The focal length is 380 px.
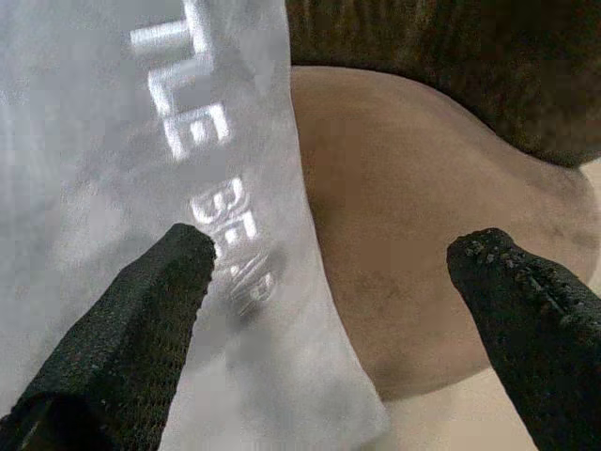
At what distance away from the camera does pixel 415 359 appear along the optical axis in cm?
39.6

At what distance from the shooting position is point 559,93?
0.51 meters

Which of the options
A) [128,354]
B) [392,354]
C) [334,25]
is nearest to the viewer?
[128,354]

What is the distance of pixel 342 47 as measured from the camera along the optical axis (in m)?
0.65

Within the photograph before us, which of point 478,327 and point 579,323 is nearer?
point 579,323

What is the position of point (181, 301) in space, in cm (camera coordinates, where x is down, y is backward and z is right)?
(1.7, -8.4, -2.6)

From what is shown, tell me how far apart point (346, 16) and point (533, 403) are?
65.1 centimetres

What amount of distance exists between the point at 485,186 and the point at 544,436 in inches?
19.14

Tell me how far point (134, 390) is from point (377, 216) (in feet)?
1.32

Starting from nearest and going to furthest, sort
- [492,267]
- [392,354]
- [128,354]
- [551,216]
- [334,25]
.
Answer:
[128,354]
[492,267]
[392,354]
[551,216]
[334,25]

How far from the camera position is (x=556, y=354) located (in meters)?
0.07

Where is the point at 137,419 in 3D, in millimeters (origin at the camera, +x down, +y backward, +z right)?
(33, -65, -28)

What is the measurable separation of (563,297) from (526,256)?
0.57 inches

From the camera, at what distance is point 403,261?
0.42 meters

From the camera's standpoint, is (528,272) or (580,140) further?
(580,140)

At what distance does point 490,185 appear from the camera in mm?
508

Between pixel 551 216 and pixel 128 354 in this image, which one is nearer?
pixel 128 354

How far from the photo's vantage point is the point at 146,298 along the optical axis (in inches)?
2.68

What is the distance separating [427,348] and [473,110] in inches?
16.59

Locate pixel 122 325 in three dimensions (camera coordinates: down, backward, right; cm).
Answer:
(1.7, -6.3, -2.9)

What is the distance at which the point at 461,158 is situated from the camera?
21.02 inches

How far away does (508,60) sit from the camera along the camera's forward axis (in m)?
0.55

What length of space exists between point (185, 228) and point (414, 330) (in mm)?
348
